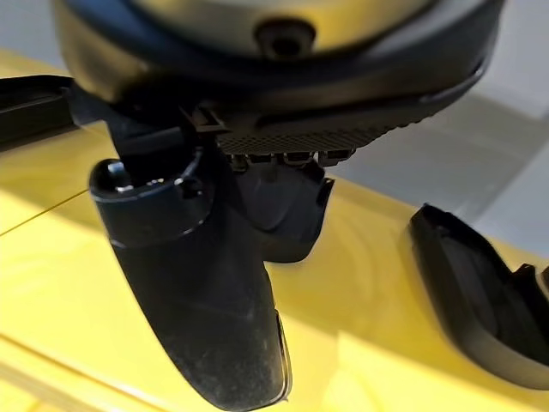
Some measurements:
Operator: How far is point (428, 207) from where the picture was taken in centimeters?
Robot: 44
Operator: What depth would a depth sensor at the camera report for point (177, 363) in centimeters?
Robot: 7
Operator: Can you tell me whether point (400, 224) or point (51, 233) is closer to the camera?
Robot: point (51, 233)
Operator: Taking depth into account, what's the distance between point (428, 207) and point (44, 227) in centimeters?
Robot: 53
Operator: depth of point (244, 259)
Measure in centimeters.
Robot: 7
